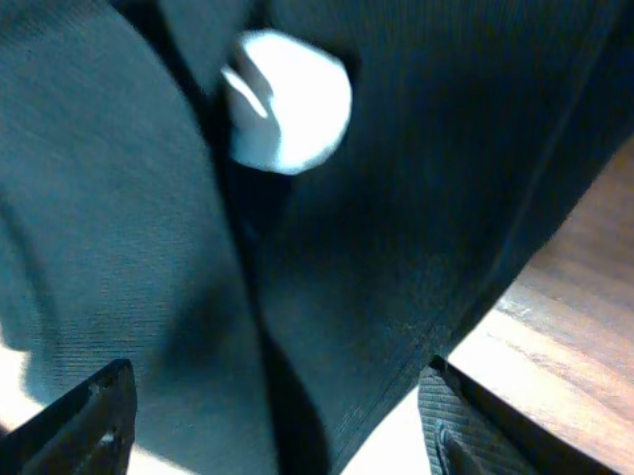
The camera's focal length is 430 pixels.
[request] What distance separates the spot at pixel (352, 52) from the camera (cm)?
[reply] around 9.2 cm
[request] Q: distance between the spot at pixel (377, 104) and the spot at pixel (432, 259) (cm)?
[reply] around 3.8 cm
[request] I'd like the distance from the camera to the spot at pixel (390, 356). (in cm)
[reply] around 11.4 cm
